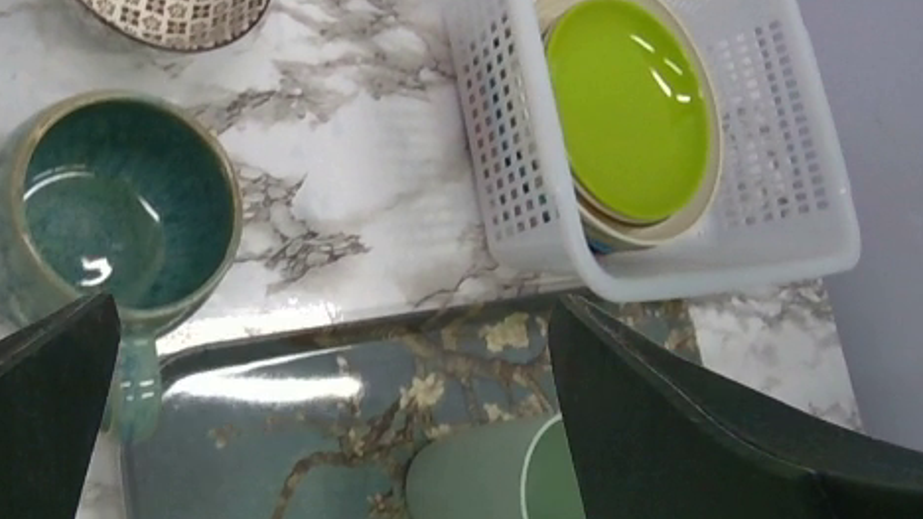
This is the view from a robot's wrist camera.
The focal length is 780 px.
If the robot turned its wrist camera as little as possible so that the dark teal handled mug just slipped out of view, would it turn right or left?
Right
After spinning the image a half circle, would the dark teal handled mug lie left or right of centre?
Right
